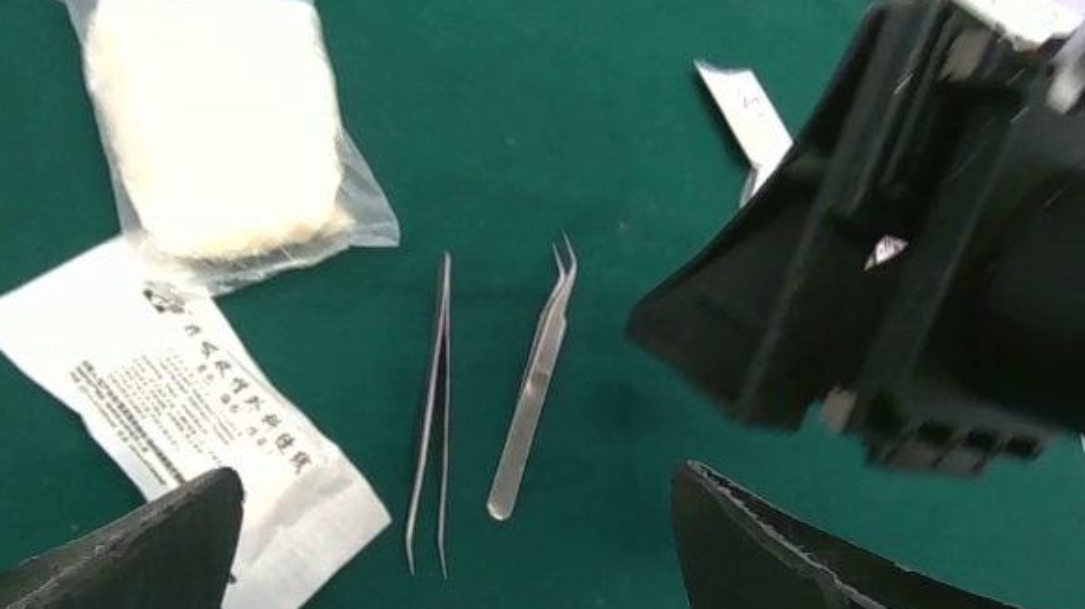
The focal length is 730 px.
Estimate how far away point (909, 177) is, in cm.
16.1
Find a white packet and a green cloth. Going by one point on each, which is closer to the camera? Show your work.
White packet: at (242, 180), depth ≈ 24.5 cm
Green cloth: at (516, 42), depth ≈ 35.2 cm
Depths: 24.5 < 35.2
Answer: white packet
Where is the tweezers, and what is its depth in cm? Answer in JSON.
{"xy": [549, 330], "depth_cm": 29.4}
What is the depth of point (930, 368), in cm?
16.0
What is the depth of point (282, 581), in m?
0.218
